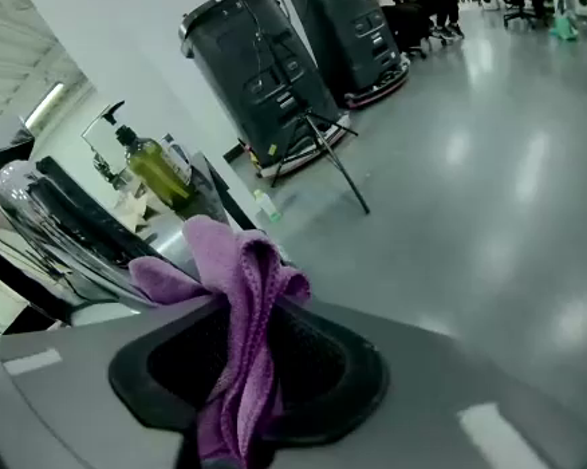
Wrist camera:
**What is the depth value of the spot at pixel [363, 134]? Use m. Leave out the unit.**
1.094

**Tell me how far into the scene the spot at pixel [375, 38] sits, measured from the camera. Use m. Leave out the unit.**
0.984

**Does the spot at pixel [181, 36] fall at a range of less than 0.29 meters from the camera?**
no

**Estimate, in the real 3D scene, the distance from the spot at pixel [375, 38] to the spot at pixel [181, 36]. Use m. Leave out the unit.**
1.248

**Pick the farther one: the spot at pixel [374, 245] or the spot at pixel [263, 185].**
spot at pixel [263, 185]

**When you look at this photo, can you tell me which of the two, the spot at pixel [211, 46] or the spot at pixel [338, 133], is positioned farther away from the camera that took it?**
spot at pixel [338, 133]

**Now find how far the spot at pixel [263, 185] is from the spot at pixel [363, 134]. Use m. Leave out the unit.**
0.675

